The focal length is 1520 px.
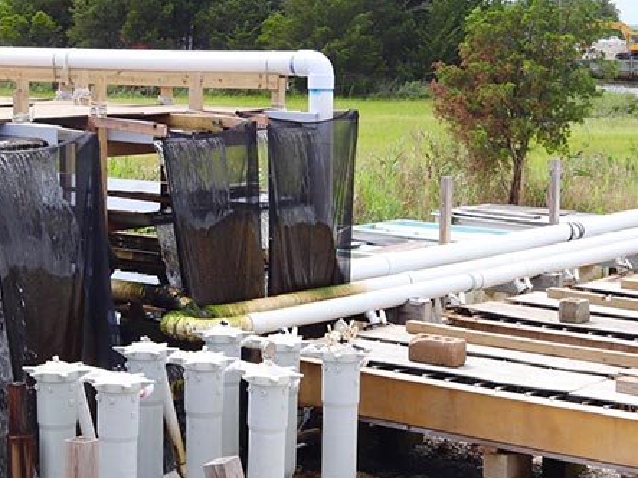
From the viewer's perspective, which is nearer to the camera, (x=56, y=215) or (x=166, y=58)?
(x=56, y=215)

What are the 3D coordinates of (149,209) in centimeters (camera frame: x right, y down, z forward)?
(-155, -27, 1385)

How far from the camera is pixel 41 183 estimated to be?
32.8ft

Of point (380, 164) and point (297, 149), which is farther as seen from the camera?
point (380, 164)

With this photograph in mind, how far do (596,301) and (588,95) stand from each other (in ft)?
56.6

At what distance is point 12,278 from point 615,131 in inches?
1551

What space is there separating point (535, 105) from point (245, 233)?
61.0 feet

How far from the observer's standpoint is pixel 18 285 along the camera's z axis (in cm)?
971

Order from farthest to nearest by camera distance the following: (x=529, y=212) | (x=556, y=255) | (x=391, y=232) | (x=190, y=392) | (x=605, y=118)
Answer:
1. (x=605, y=118)
2. (x=529, y=212)
3. (x=391, y=232)
4. (x=556, y=255)
5. (x=190, y=392)

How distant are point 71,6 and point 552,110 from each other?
98.7ft

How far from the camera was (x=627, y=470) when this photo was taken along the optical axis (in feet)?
32.5

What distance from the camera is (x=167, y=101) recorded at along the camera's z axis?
14.2 meters

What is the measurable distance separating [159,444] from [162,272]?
2.55 meters

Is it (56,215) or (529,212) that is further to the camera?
(529,212)

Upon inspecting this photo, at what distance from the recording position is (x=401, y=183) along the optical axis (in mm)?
28808

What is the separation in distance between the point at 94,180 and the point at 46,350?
1.30m

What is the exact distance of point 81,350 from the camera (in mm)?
10226

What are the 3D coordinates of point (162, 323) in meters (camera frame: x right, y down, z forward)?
(-1.17, 0.63, 11.27)

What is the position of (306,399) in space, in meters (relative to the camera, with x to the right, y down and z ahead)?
(-0.10, 1.20, 11.42)

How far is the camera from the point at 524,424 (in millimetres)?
10335

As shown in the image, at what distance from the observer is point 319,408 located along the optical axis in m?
11.7

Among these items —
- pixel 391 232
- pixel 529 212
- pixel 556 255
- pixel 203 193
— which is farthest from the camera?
pixel 529 212

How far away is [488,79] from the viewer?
30.4 m
